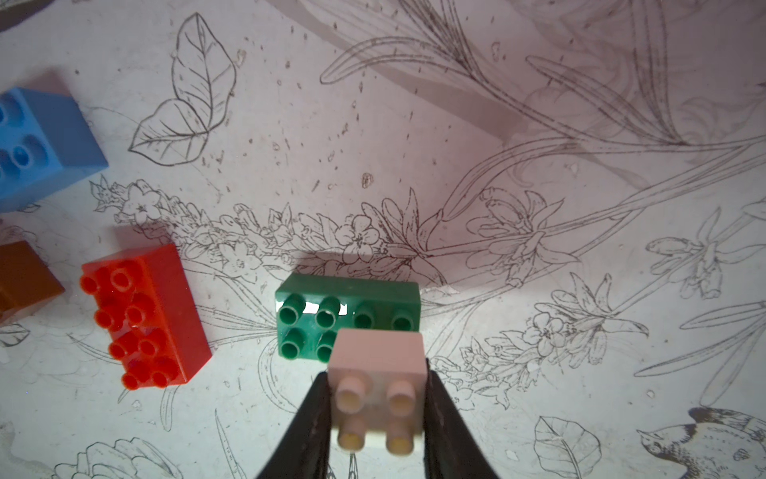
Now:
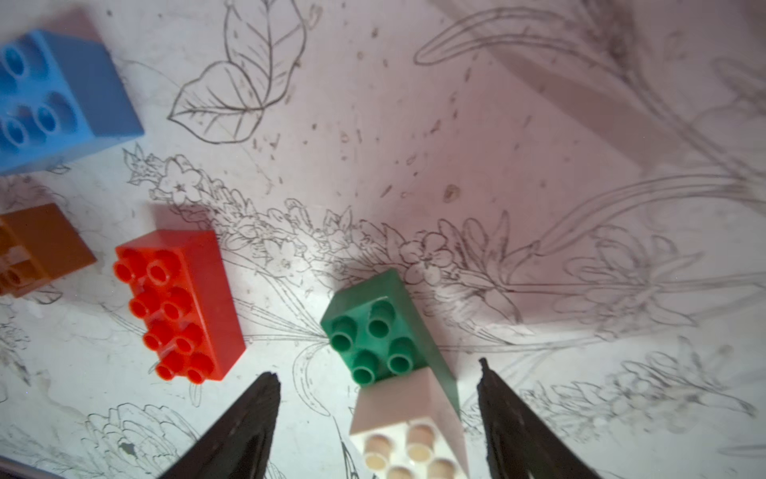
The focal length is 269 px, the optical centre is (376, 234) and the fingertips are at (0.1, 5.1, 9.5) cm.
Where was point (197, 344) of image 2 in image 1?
[160, 347]
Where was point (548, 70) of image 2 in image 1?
[417, 76]
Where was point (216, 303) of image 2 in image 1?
[178, 308]
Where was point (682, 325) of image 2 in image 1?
[569, 263]
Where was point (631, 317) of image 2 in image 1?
[529, 262]
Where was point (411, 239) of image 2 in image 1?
[342, 223]
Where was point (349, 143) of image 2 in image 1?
[280, 150]
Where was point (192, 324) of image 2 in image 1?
[156, 329]
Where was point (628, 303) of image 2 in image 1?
[523, 250]
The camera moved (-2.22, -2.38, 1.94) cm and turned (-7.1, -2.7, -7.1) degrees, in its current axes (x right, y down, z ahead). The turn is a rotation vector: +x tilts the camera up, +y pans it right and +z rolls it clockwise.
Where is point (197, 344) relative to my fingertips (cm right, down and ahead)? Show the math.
Same point in image 1: (160, 347)
Lens distortion: small
Without the rotation = (160, 347) rotated by (7.1, 2.7, 7.1) degrees = (178, 282)
Disparity in y = 282 - 344 = -62 px
Pixels from centre = 282 - 234 = 48 px
Depth = (focal length * move down - pixels from centre * move ahead) / disparity = (269 * (-2.38) - 48 * 1.94) / (-62) = (-640.22 - 93.12) / (-62) = -733.34 / (-62) = 11.8 cm
Right of the camera: about -7.9 cm
Down from the camera: about 4.5 cm
From the fingertips = (right, down, depth) - fingertips = (-7.9, 4.5, 11.8) - (0.1, 5.1, 9.5) = (-8.0, -0.6, 2.3) cm
Between the fingers? no
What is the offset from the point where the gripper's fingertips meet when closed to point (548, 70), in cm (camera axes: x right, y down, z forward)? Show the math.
Same point in image 1: (417, 76)
Lens distortion: small
Without the rotation = (417, 76) rotated by (7.1, 2.7, 7.1) degrees = (458, 33)
Disparity in x = 458 - 548 = -90 px
Pixels from centre = 458 - 376 = 82 px
Depth = (focal length * move right - pixels from centre * move ahead) / disparity = (269 * (-2.22) - 82 * 1.94) / (-90) = (-597.18 - 159.08) / (-90) = -756.26 / (-90) = 8.4 cm
Right of the camera: about 5.4 cm
Down from the camera: about -4.8 cm
From the fingertips = (right, down, depth) - fingertips = (5.4, -4.8, 8.4) - (0.1, 5.1, 9.5) = (5.3, -9.9, -1.1) cm
Between the fingers? no
